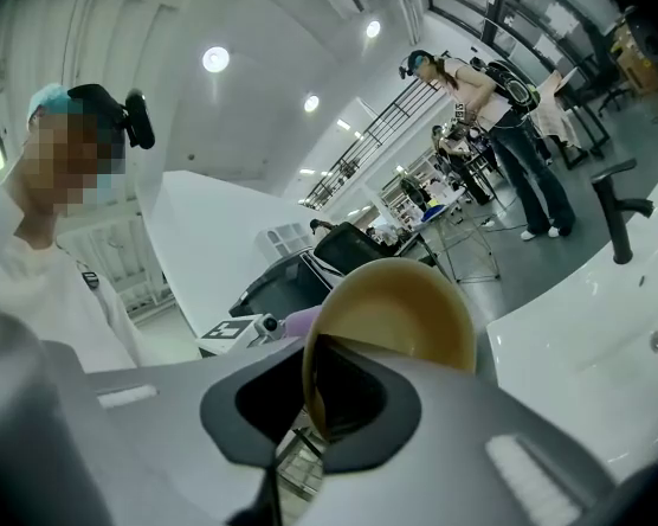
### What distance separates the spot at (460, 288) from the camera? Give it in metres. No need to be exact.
1.3

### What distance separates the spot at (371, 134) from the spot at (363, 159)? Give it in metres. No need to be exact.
0.9

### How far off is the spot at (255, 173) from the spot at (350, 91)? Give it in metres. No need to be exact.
4.6

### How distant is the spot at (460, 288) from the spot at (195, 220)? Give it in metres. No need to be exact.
3.2

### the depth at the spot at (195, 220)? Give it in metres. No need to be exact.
2.1

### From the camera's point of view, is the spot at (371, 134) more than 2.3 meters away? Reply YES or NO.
YES

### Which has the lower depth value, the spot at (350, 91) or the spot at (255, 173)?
spot at (350, 91)

